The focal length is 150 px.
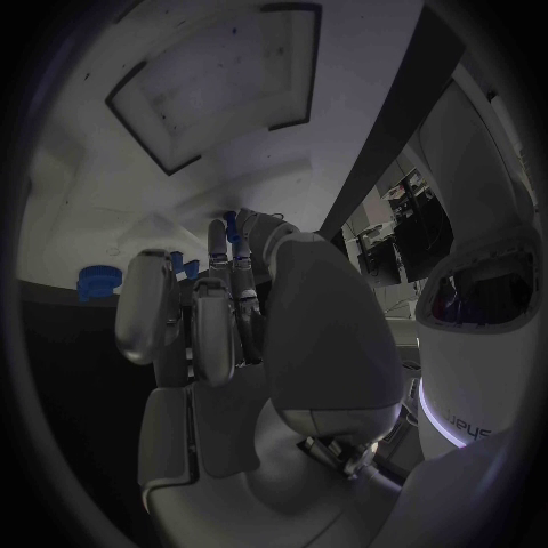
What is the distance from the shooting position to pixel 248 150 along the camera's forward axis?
8.2 cm

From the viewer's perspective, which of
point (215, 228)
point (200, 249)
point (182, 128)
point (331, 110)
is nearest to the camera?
point (182, 128)

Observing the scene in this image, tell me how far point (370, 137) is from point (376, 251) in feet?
5.457

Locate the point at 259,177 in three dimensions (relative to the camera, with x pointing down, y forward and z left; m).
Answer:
(-0.055, 0.101, 0.008)

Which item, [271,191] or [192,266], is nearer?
[271,191]

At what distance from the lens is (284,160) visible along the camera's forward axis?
0.097m

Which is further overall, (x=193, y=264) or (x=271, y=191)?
(x=193, y=264)

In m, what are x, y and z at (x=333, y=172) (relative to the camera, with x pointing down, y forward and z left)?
(-0.076, 0.126, -0.059)

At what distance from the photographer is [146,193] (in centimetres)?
7.6

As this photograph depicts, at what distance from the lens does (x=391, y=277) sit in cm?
122.7

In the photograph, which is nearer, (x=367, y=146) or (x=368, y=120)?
(x=368, y=120)

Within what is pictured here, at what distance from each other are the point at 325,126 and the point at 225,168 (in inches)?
2.71

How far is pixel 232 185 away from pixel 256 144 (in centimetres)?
3.1

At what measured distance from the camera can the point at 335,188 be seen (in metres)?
0.152

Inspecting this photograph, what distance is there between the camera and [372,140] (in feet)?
0.307

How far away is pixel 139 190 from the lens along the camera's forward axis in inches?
2.80

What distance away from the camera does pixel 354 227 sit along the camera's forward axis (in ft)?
4.684

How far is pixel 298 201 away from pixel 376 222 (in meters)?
1.579

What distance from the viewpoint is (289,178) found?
0.354 ft

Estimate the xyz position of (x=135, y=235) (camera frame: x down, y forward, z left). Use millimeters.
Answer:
(-27, 102, 120)

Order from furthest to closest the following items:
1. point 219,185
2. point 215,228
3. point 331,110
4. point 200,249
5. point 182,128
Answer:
1. point 200,249
2. point 215,228
3. point 219,185
4. point 331,110
5. point 182,128

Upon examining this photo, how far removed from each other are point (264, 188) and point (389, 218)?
1.849 m
